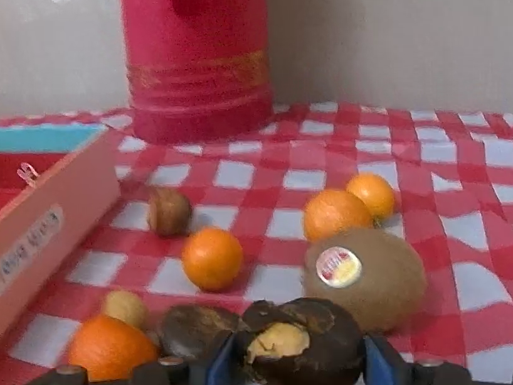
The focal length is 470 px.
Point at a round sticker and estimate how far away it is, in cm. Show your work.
Pixel: (338, 269)
Edge pixels: (323, 282), (352, 253)
Span in pixels = √((352 - 323)² + (282 - 253)²) = 41 px
Real span ≈ 1.8 cm
Depth = focal length · real span / span in pixels = 470 · 1.8 / 41 = 20.6 cm
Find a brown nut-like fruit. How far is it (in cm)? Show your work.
Pixel: (168, 215)
Edge pixels: (167, 236), (172, 189)
Span in pixels = √((172 - 167)² + (236 - 189)²) = 47 px
Real span ≈ 2.9 cm
Depth = focal length · real span / span in pixels = 470 · 2.9 / 47 = 29.0 cm
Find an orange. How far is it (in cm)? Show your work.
Pixel: (213, 254)
Edge pixels: (193, 283), (230, 233)
Span in pixels = √((230 - 193)² + (283 - 233)²) = 62 px
Real span ≈ 3.2 cm
Depth = focal length · real span / span in pixels = 470 · 3.2 / 62 = 24.3 cm
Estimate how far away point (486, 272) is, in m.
0.24
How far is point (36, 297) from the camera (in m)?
0.24
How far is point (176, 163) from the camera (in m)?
0.38
